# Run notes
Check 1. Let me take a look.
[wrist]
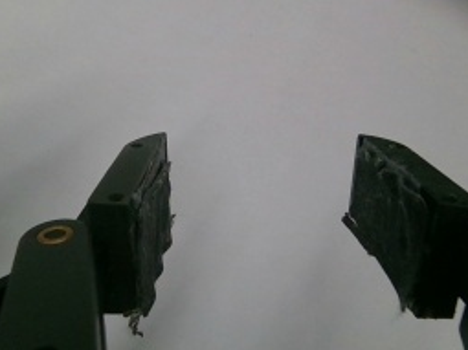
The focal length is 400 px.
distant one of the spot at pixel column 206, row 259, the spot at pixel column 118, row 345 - The spot at pixel column 206, row 259
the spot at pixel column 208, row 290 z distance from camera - 0.142 metres
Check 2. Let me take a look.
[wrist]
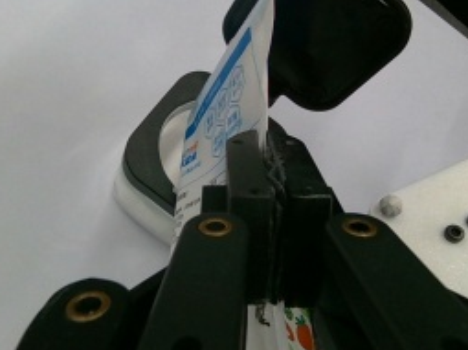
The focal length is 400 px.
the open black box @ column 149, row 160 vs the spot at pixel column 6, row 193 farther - The spot at pixel column 6, row 193
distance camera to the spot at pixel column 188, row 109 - 0.208 metres
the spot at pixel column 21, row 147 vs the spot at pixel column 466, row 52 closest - The spot at pixel column 21, row 147
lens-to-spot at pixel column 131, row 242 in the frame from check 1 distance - 0.074 metres
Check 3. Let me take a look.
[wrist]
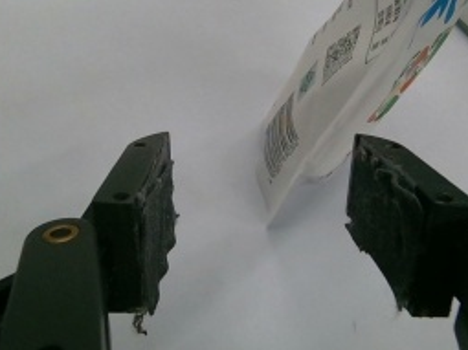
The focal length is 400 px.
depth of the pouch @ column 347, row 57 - 0.125 metres
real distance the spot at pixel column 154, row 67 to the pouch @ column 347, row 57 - 0.103 metres
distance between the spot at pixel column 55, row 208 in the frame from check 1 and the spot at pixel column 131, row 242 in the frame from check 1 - 0.078 metres
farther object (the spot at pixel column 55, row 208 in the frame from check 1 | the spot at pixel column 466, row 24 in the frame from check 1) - The spot at pixel column 466, row 24 in the frame from check 1
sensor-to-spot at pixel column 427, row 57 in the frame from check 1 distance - 0.252 metres
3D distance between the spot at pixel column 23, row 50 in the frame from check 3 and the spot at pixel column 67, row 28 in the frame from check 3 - 0.025 metres
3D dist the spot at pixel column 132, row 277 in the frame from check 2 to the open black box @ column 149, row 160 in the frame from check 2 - 0.094 metres
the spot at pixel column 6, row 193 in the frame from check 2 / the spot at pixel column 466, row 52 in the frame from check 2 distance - 0.459 metres
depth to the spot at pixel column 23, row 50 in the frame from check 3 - 0.176 metres
